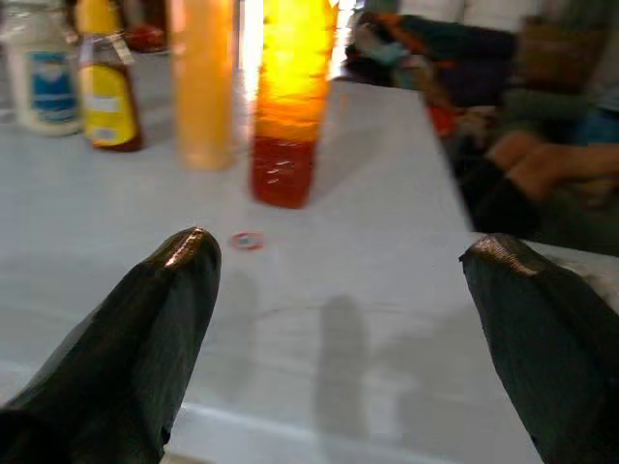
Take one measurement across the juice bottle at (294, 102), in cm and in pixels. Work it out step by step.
Physical size: about 5.1 cm
Opposite edges: (255, 99), (325, 105)
Size in pixels = sqrt((325 - 255)^2 + (105 - 99)^2) = 70 px
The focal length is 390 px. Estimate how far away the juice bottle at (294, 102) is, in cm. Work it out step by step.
Depth = focal length * physical size / size in pixels = 390 * 5.1 / 70 = 28.4 cm
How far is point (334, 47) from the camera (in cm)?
27.6
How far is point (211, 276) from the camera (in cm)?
9.4
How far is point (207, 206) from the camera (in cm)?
31.5
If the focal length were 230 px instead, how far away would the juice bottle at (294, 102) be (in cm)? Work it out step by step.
Depth = focal length * physical size / size in pixels = 230 * 5.1 / 70 = 16.8 cm
